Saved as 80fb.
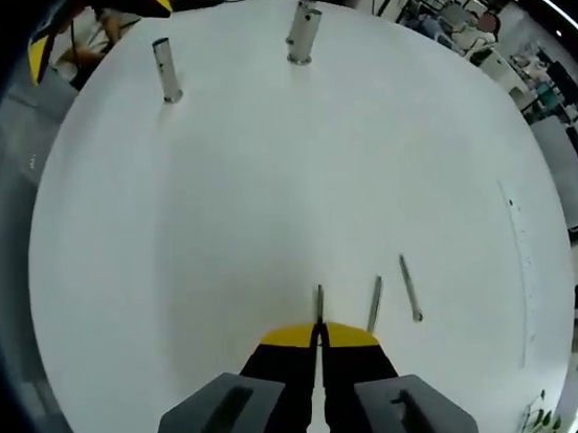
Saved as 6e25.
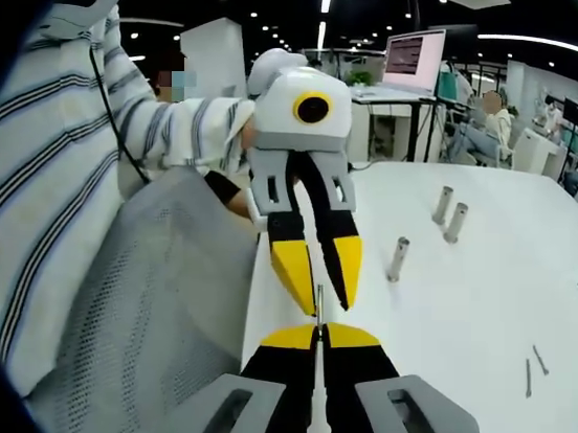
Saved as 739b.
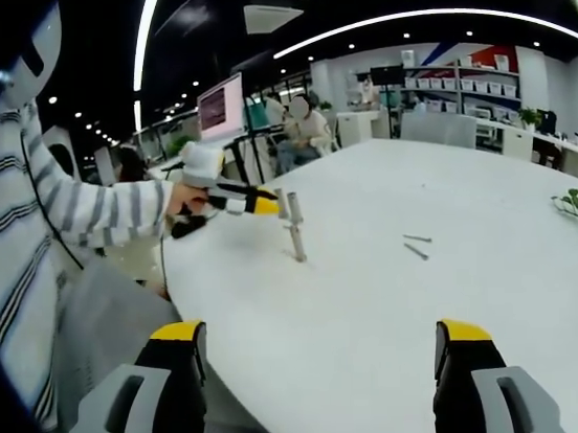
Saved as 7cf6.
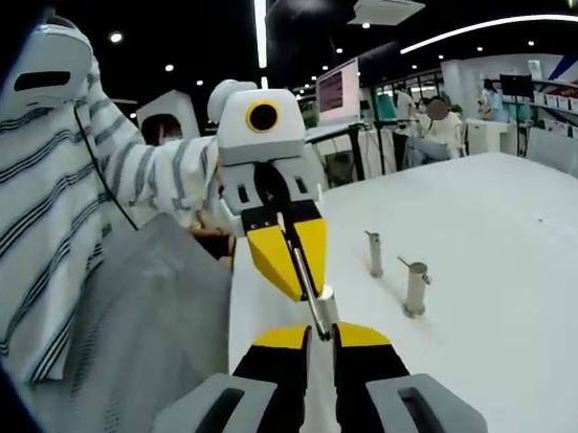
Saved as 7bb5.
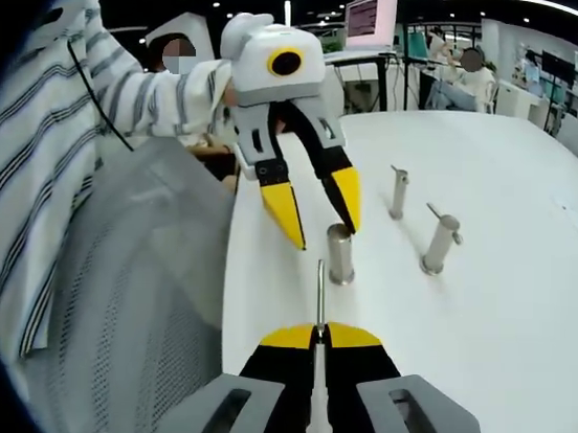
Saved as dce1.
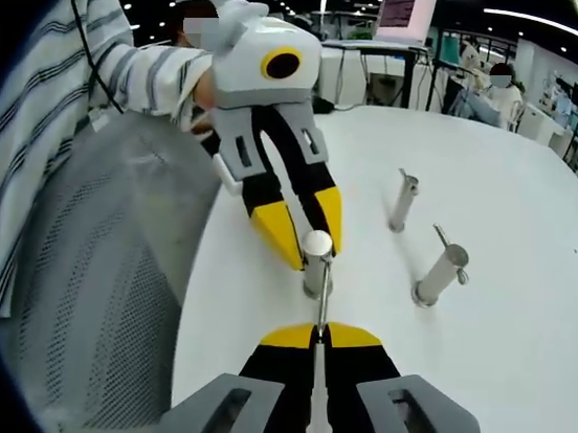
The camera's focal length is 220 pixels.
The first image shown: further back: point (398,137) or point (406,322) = point (398,137)
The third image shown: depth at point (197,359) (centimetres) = 10.3
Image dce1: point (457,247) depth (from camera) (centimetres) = 11.8
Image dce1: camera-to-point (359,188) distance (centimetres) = 26.6
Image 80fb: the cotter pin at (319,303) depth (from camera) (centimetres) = 12.7
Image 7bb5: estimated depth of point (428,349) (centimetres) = 13.3
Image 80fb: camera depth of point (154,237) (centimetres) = 12.5
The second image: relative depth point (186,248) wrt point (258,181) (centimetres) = 7.2
